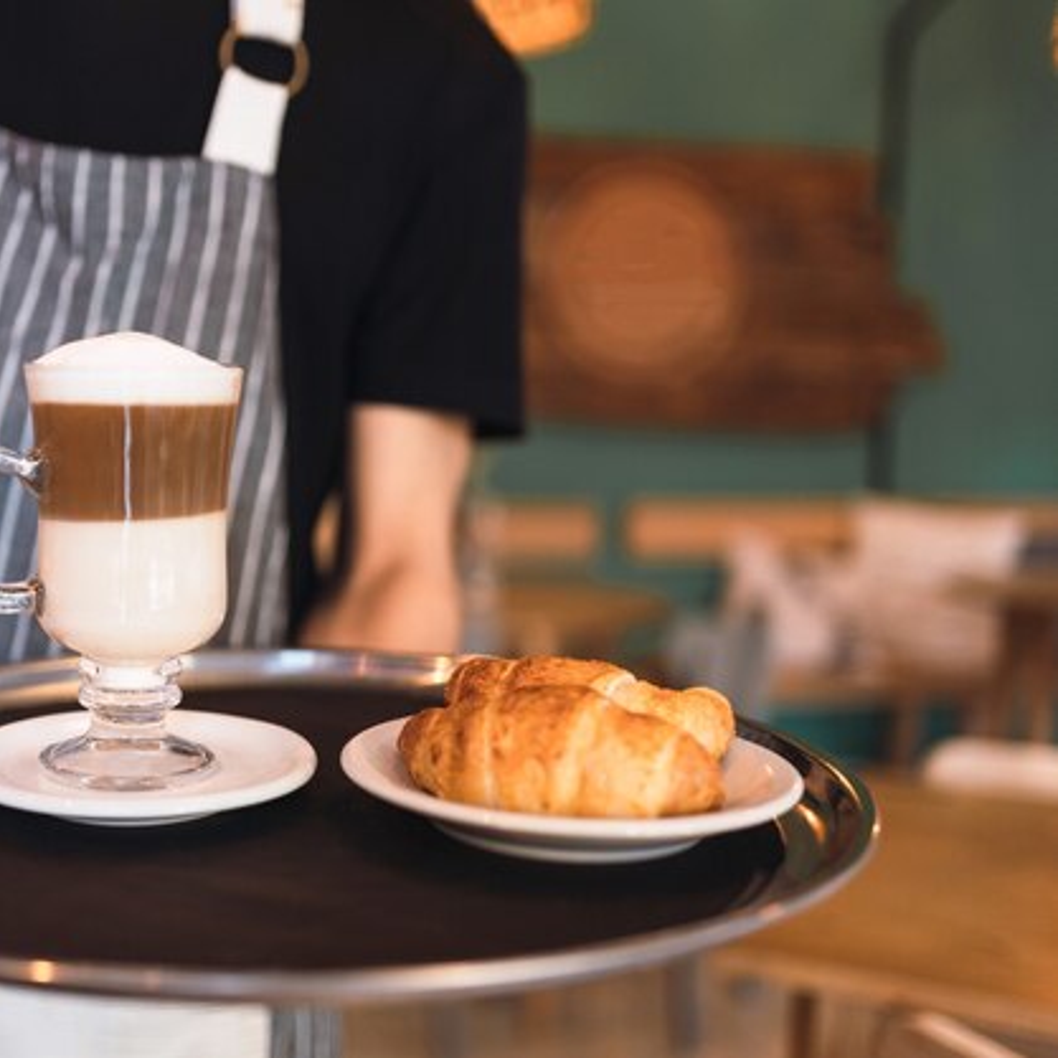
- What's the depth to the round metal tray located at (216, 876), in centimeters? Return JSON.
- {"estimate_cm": 72.2}
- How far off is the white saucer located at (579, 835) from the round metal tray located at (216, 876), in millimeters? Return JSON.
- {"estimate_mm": 114}
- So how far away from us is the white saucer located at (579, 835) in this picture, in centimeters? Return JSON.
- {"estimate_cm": 71.8}
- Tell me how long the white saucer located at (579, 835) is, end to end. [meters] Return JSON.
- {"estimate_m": 0.146}
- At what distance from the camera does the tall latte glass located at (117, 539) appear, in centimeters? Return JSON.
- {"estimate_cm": 85.9}
